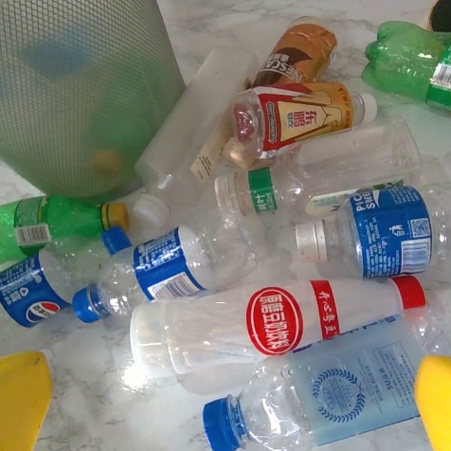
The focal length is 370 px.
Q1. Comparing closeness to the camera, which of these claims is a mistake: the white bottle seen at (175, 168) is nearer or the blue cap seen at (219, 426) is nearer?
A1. the white bottle is nearer

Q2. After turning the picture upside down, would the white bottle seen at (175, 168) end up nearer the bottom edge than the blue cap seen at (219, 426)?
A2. yes

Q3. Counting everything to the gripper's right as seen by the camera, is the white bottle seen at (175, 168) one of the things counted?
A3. no

